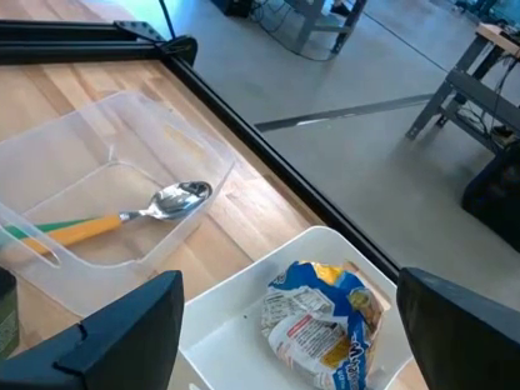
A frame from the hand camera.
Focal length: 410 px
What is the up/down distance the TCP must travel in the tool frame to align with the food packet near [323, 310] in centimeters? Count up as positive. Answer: -11.4
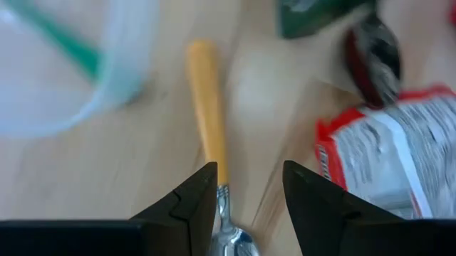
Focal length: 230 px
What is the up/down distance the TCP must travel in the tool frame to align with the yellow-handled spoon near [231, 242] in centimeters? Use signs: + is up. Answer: -7.9
